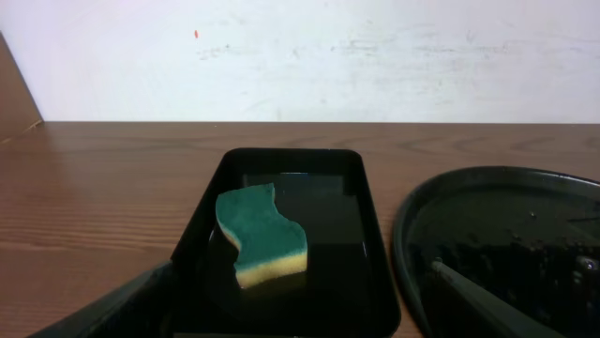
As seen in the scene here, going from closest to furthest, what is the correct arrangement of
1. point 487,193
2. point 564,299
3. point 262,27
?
point 564,299 → point 487,193 → point 262,27

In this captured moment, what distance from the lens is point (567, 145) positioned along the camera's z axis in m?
0.521

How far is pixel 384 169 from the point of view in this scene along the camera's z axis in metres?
0.460

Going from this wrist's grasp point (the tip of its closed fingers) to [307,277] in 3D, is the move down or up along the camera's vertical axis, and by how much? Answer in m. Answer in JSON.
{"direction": "down", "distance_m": 0.069}

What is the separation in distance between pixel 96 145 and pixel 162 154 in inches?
5.43

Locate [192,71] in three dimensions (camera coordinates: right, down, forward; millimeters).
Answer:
(-206, -184, 570)

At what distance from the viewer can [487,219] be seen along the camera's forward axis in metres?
0.356

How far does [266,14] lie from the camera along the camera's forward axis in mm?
515

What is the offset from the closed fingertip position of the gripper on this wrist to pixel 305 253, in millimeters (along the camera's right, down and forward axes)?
(4, 44, 186)

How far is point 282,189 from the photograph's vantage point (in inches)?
16.19

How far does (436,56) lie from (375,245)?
0.407m

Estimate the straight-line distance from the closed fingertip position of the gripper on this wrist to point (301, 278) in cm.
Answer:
20.6

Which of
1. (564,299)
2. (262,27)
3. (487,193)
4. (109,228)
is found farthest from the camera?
(262,27)

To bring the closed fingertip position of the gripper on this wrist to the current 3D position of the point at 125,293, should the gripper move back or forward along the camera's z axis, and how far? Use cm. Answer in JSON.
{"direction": "back", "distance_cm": 2.2}

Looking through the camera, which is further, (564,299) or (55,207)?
(55,207)

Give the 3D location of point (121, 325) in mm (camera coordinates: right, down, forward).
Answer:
(-42, 36, 70)

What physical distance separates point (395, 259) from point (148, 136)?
486 mm

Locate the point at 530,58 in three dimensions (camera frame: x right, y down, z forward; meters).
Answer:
(0.411, -0.200, 0.544)

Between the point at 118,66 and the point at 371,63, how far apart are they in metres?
0.473

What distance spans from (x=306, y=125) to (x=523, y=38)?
41.2cm

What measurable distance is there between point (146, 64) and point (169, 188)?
288mm

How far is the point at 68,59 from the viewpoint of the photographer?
0.567 metres

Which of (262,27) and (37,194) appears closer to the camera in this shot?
(37,194)

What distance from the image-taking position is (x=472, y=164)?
18.47 inches

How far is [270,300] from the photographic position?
0.269m

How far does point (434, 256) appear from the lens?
308 mm

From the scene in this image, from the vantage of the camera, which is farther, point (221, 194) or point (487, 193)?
point (487, 193)
